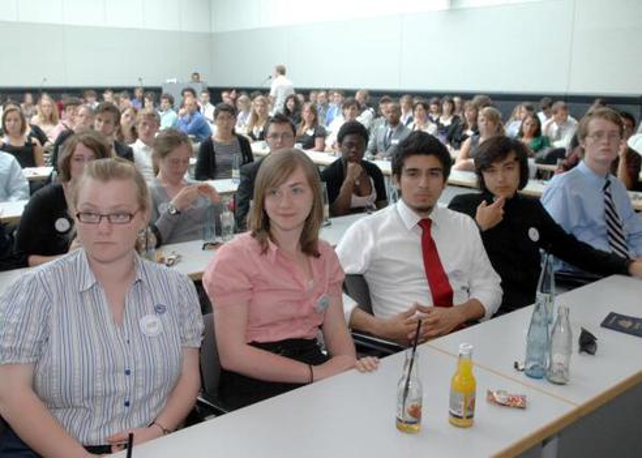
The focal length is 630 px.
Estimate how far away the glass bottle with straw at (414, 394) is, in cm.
157.0
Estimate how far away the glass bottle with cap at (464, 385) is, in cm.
159.9
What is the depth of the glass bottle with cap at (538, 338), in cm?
193.8
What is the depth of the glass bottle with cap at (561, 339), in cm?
189.7
